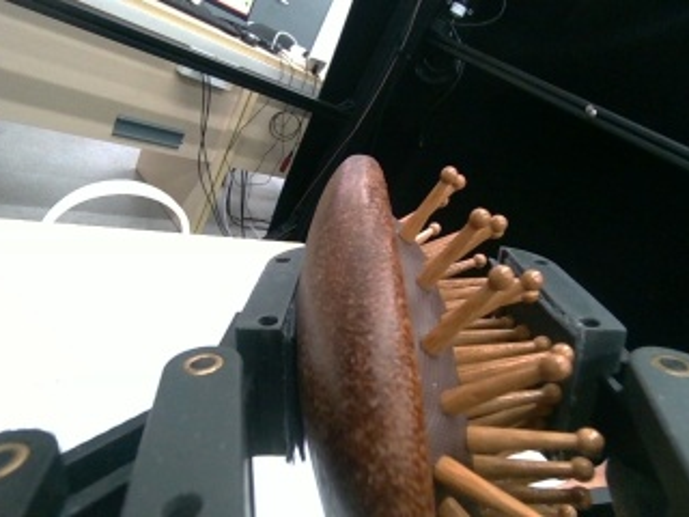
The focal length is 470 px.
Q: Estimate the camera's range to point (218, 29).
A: It's roughly 150.4 cm from the lens.
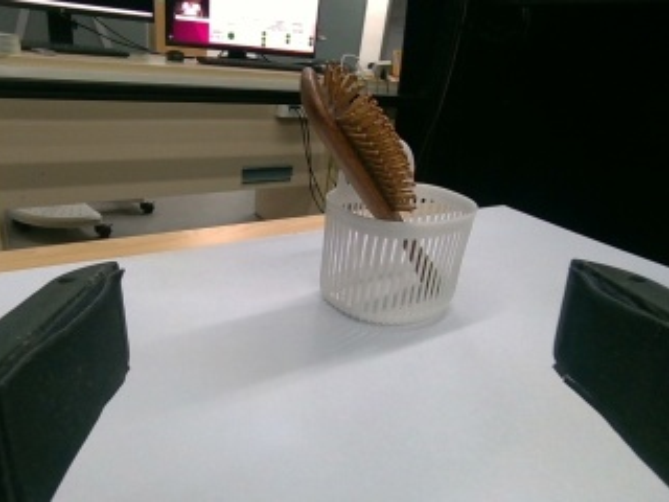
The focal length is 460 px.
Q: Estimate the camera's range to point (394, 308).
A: It's roughly 37.2 cm from the lens.
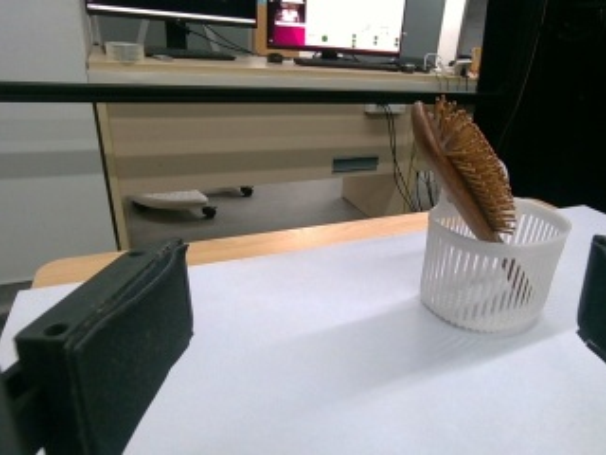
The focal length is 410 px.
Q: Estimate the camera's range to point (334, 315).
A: It's roughly 37.9 cm from the lens.
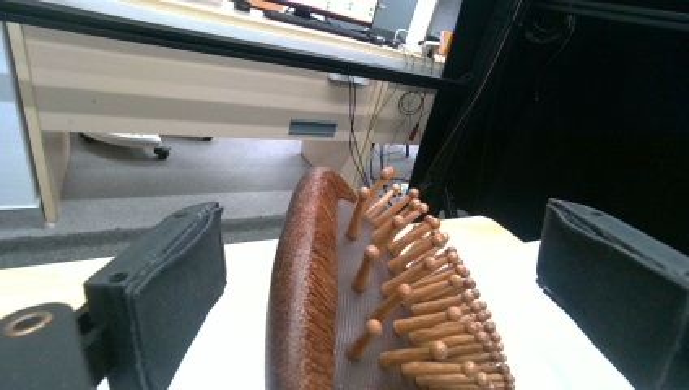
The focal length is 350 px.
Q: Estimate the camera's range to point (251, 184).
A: It's roughly 168.2 cm from the lens.
